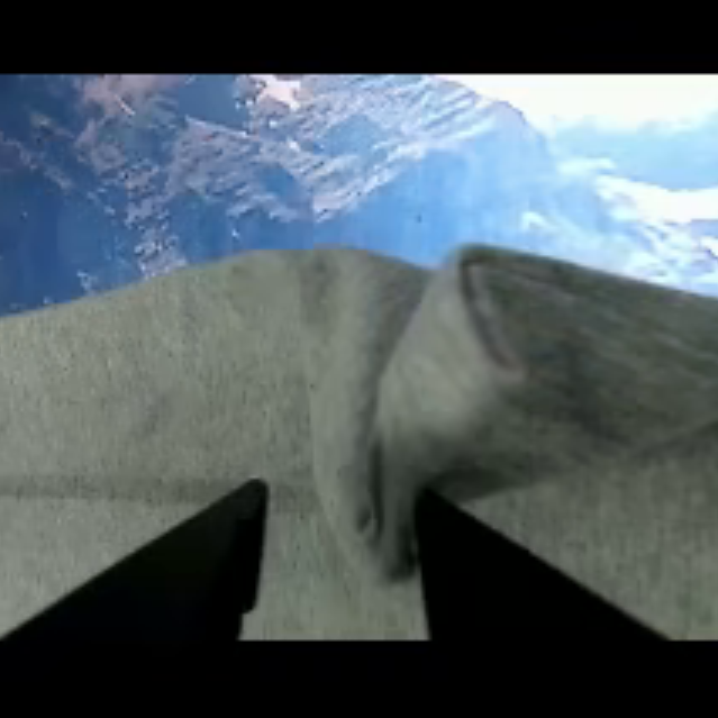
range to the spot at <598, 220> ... 0.234 m.
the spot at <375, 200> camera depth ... 0.269 m.
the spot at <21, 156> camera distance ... 0.358 m.
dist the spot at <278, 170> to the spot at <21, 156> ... 0.147 m.
